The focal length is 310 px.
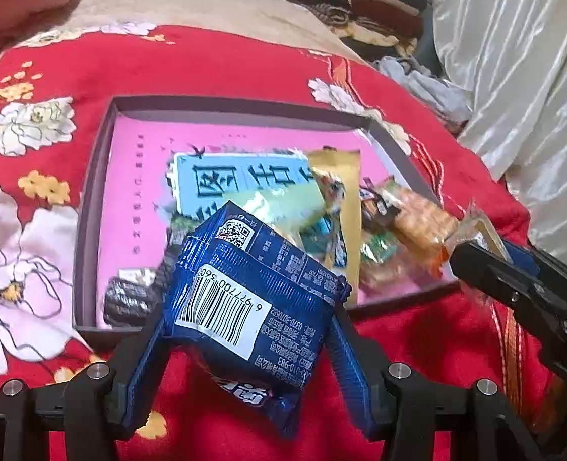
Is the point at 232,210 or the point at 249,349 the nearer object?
the point at 249,349

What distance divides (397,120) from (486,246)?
37.6cm

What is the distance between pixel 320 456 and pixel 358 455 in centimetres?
2.7

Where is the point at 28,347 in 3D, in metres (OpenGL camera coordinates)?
(-0.127, -0.061, -0.110)

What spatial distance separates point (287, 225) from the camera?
20.6cm

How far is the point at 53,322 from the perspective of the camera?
0.140 meters

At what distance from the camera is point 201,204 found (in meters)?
0.231

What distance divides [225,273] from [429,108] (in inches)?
59.17

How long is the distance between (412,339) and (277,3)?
1.325m

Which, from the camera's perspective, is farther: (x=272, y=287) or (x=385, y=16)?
(x=385, y=16)

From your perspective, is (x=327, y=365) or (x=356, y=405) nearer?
(x=356, y=405)

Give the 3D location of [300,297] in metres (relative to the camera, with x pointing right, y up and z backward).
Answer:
(0.006, -0.023, -0.106)

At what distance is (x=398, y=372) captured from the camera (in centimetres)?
7.6

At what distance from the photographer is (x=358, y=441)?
0.158 meters

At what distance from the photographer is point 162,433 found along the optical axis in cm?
12.7

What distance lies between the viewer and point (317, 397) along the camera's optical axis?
0.166 meters

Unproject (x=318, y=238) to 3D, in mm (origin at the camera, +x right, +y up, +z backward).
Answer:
(25, -6, -218)

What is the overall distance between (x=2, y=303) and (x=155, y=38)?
0.506 metres

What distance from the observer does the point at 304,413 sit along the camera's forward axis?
15.8 centimetres

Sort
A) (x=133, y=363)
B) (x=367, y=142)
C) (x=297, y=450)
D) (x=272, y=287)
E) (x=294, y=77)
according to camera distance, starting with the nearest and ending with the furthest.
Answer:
1. (x=133, y=363)
2. (x=272, y=287)
3. (x=297, y=450)
4. (x=367, y=142)
5. (x=294, y=77)

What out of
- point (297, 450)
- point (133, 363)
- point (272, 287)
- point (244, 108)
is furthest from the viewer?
point (244, 108)

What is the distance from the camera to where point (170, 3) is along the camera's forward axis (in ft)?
2.304

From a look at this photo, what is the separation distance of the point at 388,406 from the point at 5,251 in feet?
0.813
